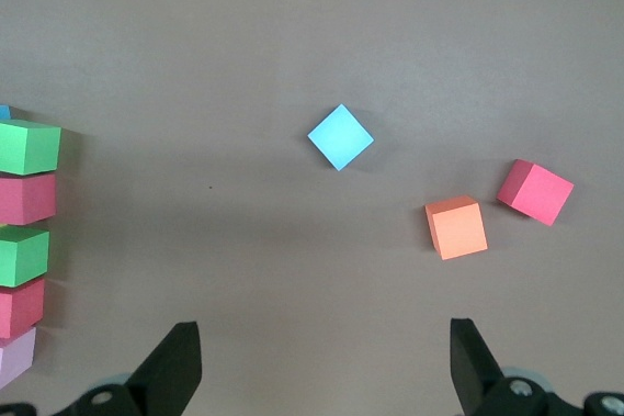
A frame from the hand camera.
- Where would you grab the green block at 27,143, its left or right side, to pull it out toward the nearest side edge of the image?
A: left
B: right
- A
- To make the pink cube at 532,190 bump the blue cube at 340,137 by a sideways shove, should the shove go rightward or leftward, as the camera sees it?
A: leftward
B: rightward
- A
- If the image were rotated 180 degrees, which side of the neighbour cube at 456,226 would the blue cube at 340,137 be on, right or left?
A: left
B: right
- B
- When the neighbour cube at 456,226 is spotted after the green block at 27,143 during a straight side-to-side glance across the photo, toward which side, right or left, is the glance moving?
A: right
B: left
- A
